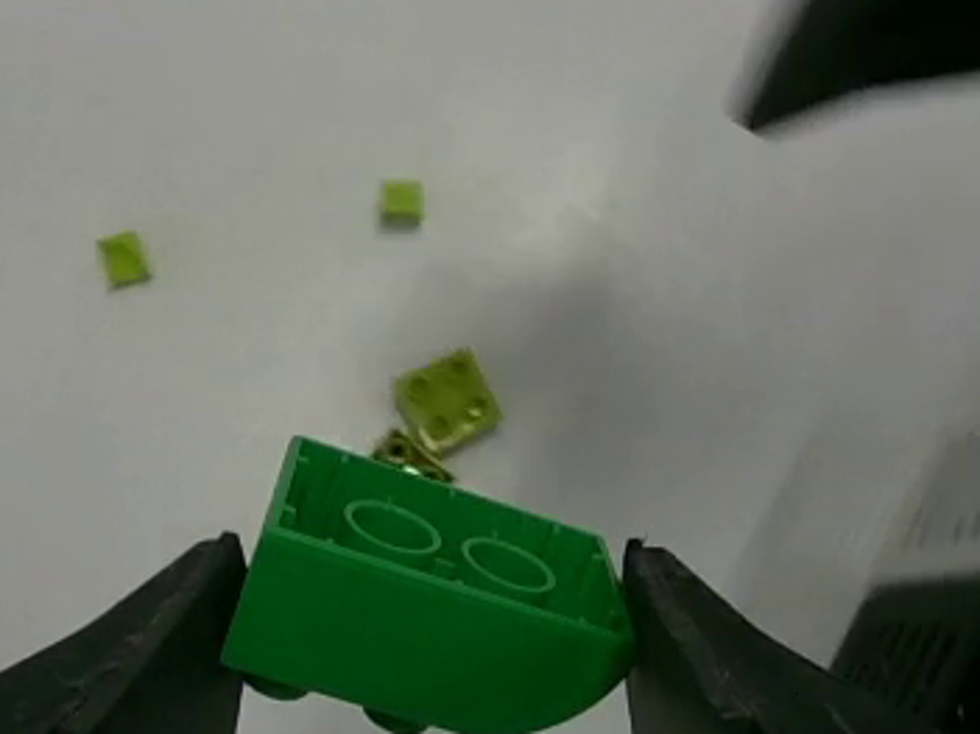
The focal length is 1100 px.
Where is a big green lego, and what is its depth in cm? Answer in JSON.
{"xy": [414, 601], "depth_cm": 12.6}
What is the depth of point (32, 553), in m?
0.405
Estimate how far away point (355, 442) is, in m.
0.423
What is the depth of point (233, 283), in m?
0.431
